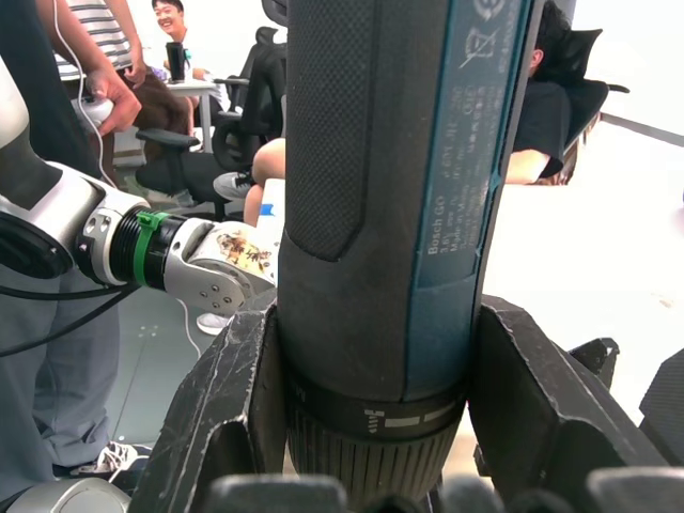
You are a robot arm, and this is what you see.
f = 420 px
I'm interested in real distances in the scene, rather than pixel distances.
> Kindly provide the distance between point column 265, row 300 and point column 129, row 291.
approx. 0.272 meters
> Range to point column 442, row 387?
approx. 0.073 meters
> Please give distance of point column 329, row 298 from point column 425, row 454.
approx. 0.038 meters
